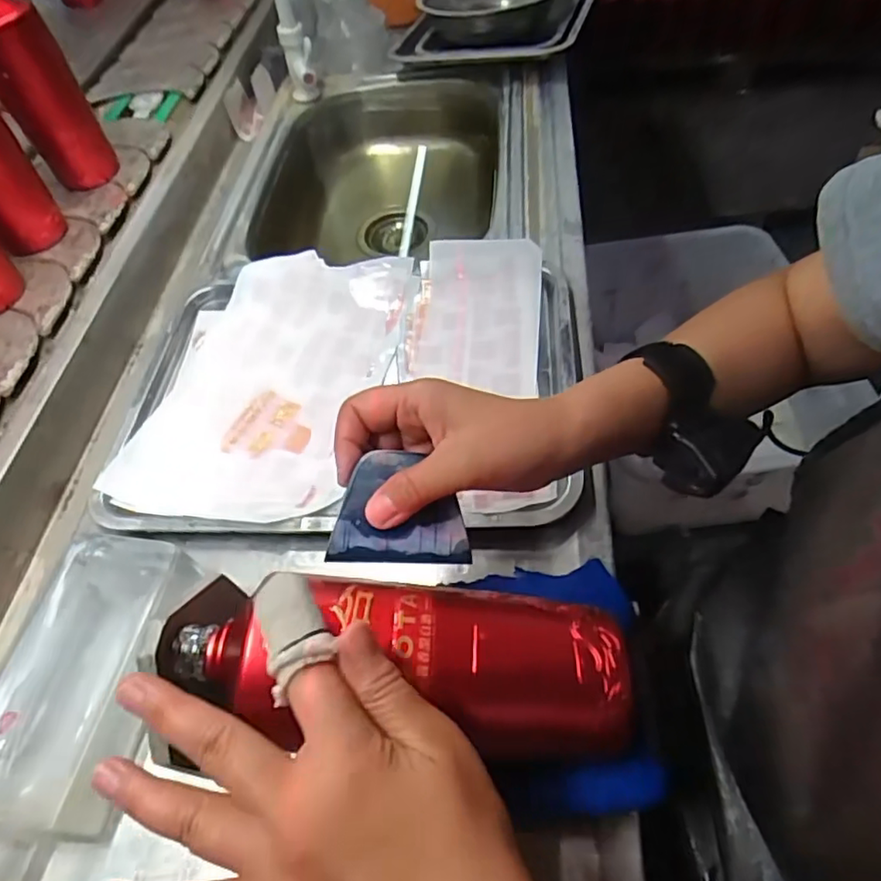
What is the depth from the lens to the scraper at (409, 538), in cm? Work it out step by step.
Opposite edges: (326, 551), (471, 551)
True size across the view ≈ 7.8 cm
Apparent size = 471 - 326 = 145 px
Focal length ≈ 610 px
Distance = focal length × true size / apparent size = 610 × 7.8 / 145 = 32.8 cm
